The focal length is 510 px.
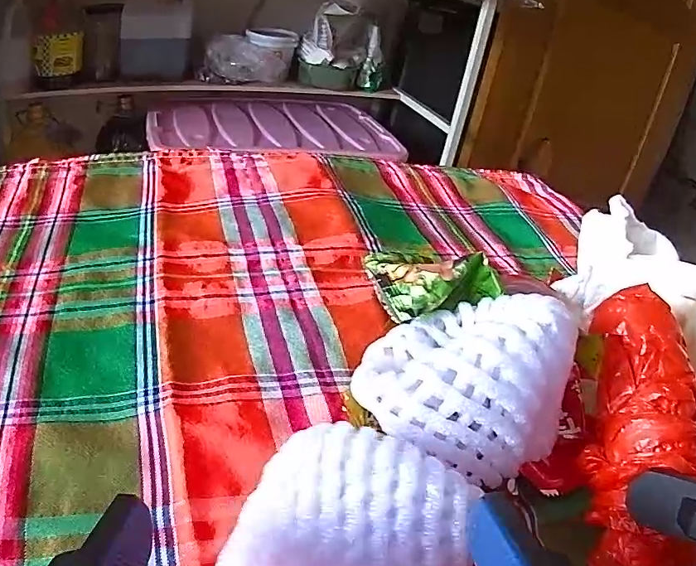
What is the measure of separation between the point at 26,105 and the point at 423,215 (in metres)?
1.07

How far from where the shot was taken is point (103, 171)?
1.113 feet

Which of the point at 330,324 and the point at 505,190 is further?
the point at 505,190

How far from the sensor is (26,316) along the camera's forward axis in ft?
0.70

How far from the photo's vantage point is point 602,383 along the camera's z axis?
18.1 centimetres

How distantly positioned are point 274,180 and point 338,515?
0.929ft

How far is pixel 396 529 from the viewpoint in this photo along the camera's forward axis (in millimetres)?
115

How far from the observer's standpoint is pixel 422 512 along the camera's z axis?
0.390 ft

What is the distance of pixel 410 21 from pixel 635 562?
54.02 inches

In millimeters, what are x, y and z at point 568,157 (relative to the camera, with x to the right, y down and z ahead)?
(629, -375, 1337)

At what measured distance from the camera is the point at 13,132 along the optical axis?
1001 millimetres

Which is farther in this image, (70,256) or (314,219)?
(314,219)

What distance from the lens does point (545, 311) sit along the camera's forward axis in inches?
6.42

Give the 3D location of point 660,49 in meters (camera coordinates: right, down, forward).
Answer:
(0.921, -0.729, 1.187)

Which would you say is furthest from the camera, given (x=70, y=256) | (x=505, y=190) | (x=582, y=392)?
(x=505, y=190)

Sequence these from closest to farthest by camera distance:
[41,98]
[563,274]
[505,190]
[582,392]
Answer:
[582,392] < [563,274] < [505,190] < [41,98]

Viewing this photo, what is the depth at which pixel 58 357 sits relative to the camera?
198 mm

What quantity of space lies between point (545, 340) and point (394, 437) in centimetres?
5.9

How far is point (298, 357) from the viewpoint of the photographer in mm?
226

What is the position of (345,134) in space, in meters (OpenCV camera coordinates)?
(-0.001, -0.332, 1.104)

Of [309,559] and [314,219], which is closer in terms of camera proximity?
[309,559]

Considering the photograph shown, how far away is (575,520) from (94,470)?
0.19 m

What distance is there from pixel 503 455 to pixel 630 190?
5.478ft
